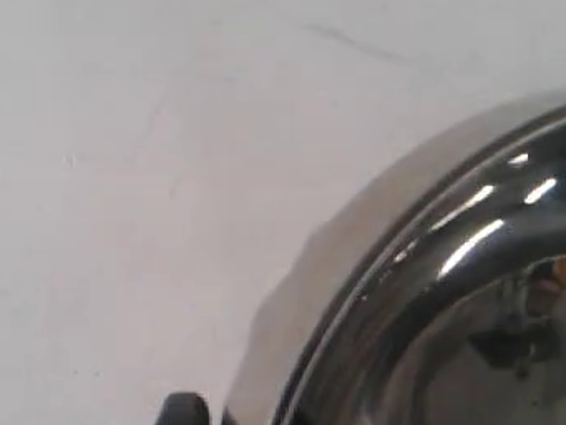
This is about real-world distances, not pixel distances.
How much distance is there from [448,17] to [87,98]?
9.4 cm

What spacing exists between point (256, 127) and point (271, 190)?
15 mm

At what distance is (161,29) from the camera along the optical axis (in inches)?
7.39

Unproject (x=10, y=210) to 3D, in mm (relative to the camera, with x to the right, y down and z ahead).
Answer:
(-59, -1, 175)

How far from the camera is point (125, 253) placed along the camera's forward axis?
0.184 metres

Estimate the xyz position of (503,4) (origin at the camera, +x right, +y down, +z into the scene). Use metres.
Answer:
(0.056, -0.053, 0.218)

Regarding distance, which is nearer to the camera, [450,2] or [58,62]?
[58,62]

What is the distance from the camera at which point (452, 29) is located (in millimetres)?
213

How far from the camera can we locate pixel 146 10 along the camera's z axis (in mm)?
186

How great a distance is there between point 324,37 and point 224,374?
8.5cm

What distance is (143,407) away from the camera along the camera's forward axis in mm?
186

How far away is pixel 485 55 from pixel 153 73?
0.087 metres

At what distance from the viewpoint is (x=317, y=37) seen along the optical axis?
0.201 m

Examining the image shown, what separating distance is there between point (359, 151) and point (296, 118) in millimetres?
18

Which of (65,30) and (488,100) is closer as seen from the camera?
(65,30)

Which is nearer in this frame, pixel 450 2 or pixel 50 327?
pixel 50 327

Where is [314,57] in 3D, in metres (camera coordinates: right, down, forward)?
(0.007, -0.038, 0.200)

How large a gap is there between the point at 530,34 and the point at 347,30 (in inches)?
2.02

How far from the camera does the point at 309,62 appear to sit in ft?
0.656

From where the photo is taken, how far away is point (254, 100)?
7.69 inches

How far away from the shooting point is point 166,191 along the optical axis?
188 mm
